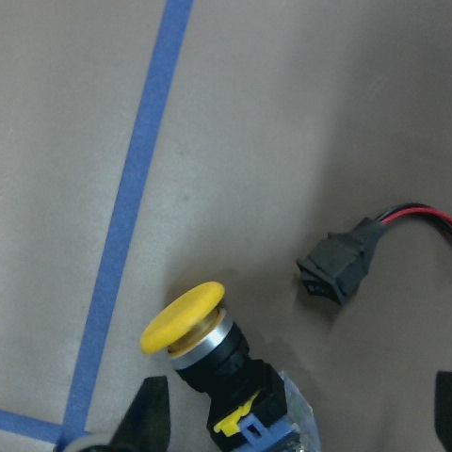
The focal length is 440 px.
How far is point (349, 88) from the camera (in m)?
0.178
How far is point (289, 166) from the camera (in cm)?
18.2
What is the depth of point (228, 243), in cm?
18.6
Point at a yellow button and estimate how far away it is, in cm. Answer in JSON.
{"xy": [191, 306], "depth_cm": 16.1}
